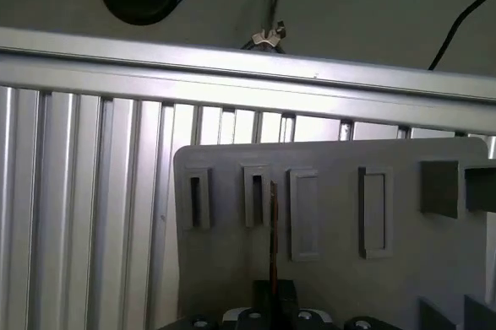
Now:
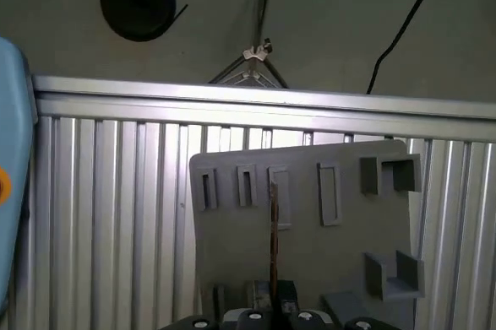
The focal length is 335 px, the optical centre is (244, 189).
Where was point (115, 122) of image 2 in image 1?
[69, 96]
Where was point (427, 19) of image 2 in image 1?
[455, 13]
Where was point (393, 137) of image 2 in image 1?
[467, 133]
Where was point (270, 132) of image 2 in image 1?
[292, 119]
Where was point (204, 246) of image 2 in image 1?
[190, 281]
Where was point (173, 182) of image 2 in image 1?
[151, 185]
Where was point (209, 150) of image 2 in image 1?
[203, 142]
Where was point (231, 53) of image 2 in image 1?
[238, 41]
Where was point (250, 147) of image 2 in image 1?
[263, 139]
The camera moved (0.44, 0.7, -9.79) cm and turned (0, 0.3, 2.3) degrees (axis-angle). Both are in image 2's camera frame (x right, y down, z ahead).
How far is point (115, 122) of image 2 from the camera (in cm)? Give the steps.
Match in image 1: (69, 96)
Lens distortion: small
Corrected for the turn = (69, 96) rotated by (0, -0.3, -2.3) degrees = (63, 103)
Parallax in x = 63 - 115 = -52 px
Pixels from centre = 63 - 244 = -181 px
Depth = (focal length * move right - pixels from centre * move ahead) / parallax = (335 * 0.44 - (-181) * (-9.79)) / (-52) = (147.4 - 1771.99) / (-52) = -1624.59 / (-52) = 31.2 cm
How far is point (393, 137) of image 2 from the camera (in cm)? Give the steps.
Match in image 1: (467, 133)
Lens distortion: small
Corrected for the turn = (467, 133) rotated by (0, -0.3, -2.3) degrees = (462, 124)
Parallax in x = 462 - 393 = 69 px
Pixels from centre = 462 - 244 = 218 px
Depth = (focal length * move right - pixels from centre * move ahead) / parallax = (335 * 0.44 - 218 * (-9.79)) / 69 = (147.4 - (-2134.22)) / 69 = 2281.62 / 69 = 33.1 cm
